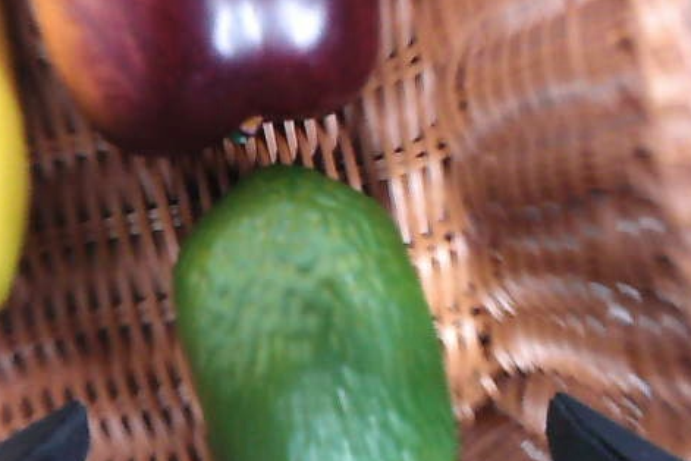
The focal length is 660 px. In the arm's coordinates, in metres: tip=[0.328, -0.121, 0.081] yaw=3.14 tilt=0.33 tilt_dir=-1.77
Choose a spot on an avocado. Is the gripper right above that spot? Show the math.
Avocado: pixel (307, 335)
Where the gripper would land: (325, 416)
Offset right in the picture ≈ -0.004 m
Offset up in the picture ≈ 0.016 m
Picture right, in the arm's axes = (cos(yaw), sin(yaw)) = (cos(3.14), sin(3.14)) = (-1.000, 0.002)
Picture up, in the arm's axes = (-sin(yaw), cos(yaw)) = (-0.002, -1.000)
Move = offset right × picture right + offset up × picture up = -0.004 × (-1.000, 0.002) + 0.016 × (-0.002, -1.000) = (0.004, -0.016) m
New position = tip + move = (0.328, -0.121) + (0.004, -0.016) = (0.332, -0.137) m
Distance to move = √(0.004² + (-0.016)²) = 0.016 m
Lined up (within 0.02 m)? 0.016 < 0.02, so yes
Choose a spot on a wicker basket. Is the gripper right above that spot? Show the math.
Wicker basket: pixel (533, 129)
Where the gripper would land: (325, 416)
Offset right in the picture ≈ 0.047 m
Offset up in the picture ≈ 0.056 m
Picture right, in the arm's axes = (cos(yaw), sin(yaw)) = (cos(3.14), sin(3.14)) = (-1.000, 0.002)
Picture up, in the arm's axes = (-sin(yaw), cos(yaw)) = (-0.002, -1.000)
Move = offset right × picture right + offset up × picture up = 0.047 × (-1.000, 0.002) + 0.056 × (-0.002, -1.000) = (-0.047, -0.056) m
New position = tip + move = (0.328, -0.121) + (-0.047, -0.056) = (0.281, -0.177) m
Distance to move = √((-0.047)² + (-0.056)²) = 0.073 m
Lined up (within 0.02 m)? 0.073 ≥ 0.02, so no
